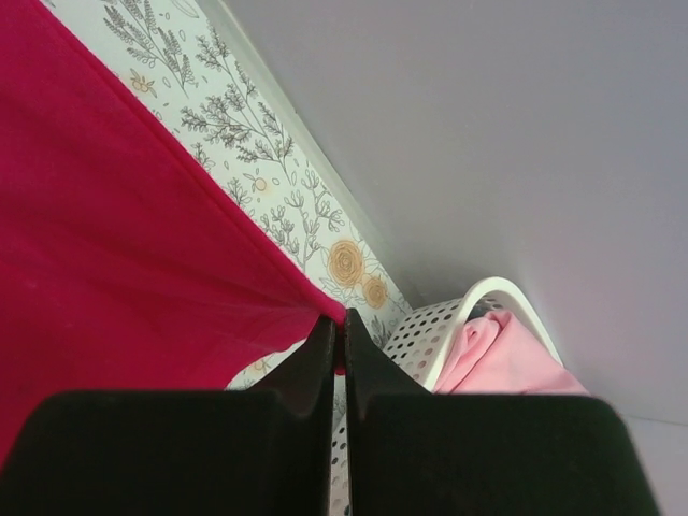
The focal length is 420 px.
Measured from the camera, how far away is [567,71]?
0.23 m

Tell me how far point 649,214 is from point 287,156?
247 millimetres

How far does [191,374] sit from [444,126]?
8.85 inches

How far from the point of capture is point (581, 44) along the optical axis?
0.22 meters

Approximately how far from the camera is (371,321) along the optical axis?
365mm

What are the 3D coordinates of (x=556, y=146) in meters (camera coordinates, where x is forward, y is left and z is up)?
(0.262, -0.132, 0.072)

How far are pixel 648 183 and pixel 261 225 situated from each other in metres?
0.25

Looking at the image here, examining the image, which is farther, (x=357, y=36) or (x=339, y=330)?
(x=357, y=36)

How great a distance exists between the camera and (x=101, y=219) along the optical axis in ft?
0.58

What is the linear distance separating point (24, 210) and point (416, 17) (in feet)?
0.75

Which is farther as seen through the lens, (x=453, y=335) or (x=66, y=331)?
(x=453, y=335)

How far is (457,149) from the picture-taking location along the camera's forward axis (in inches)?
11.81

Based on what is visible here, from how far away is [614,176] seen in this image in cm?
25.6

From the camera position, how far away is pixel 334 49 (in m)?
0.29

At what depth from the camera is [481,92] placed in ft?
0.86

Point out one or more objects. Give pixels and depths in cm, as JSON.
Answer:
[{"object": "white basket", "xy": [486, 284], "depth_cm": 32.9}]

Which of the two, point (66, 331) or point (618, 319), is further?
point (618, 319)

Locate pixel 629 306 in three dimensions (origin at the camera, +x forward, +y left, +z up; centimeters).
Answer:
(32.0, -21.8, -3.4)
